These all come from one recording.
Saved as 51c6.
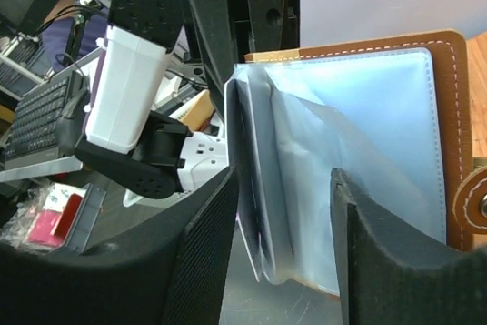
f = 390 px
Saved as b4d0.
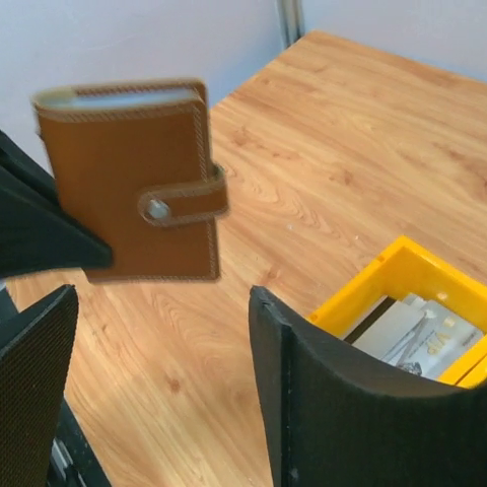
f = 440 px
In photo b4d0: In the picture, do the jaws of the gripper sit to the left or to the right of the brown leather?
right
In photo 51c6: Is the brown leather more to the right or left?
right
